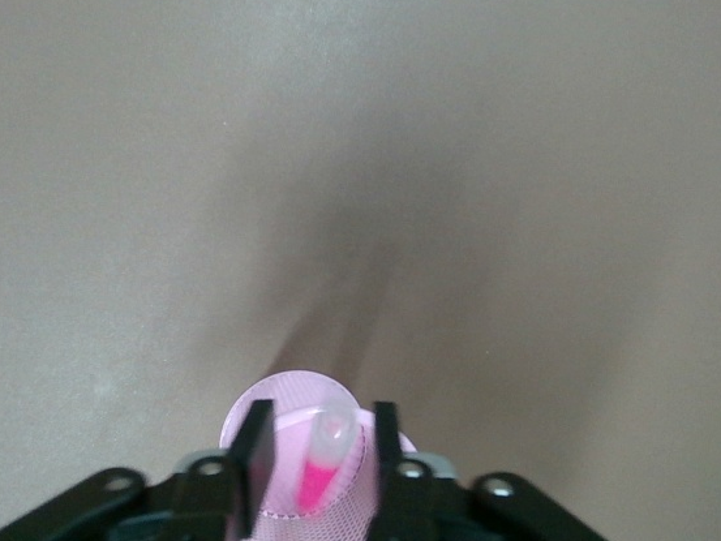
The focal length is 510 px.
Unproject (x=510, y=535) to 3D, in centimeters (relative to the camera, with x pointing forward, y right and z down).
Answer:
(9.9, 2.9, 5.2)

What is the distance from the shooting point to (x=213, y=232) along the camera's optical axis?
0.274 m

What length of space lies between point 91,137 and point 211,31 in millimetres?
87

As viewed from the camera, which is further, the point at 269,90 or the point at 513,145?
the point at 513,145

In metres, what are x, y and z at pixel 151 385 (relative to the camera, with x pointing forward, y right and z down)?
(0.265, -0.110, 0.060)

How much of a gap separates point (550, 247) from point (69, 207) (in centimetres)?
27.8

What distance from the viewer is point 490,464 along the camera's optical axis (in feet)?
1.009

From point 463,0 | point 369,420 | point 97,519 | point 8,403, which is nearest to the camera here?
point 97,519

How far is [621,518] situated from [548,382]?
103mm

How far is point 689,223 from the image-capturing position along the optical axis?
0.344 metres

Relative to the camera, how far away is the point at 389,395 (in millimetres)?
294

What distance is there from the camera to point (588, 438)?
323 millimetres

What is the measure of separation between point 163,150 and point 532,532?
0.249 metres

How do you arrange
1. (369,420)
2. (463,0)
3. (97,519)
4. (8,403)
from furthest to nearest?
(463,0), (8,403), (369,420), (97,519)

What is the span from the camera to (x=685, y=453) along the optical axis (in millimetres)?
340

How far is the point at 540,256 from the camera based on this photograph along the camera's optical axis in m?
0.318

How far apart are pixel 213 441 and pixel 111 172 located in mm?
153

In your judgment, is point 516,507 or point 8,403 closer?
point 516,507

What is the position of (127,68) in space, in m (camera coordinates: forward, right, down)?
(0.265, -0.125, -0.108)

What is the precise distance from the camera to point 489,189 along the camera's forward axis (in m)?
0.311

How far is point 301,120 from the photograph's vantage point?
28.6 centimetres

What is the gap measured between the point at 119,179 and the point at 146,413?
0.408ft
